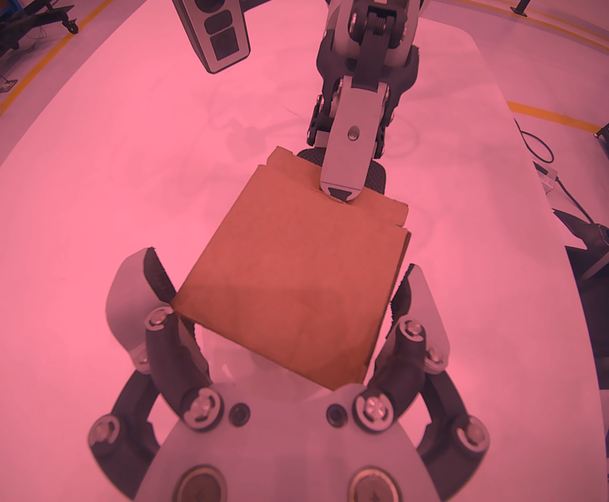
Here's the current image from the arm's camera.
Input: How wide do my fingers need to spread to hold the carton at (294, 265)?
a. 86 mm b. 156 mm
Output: a
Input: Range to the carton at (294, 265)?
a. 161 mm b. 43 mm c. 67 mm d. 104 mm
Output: d
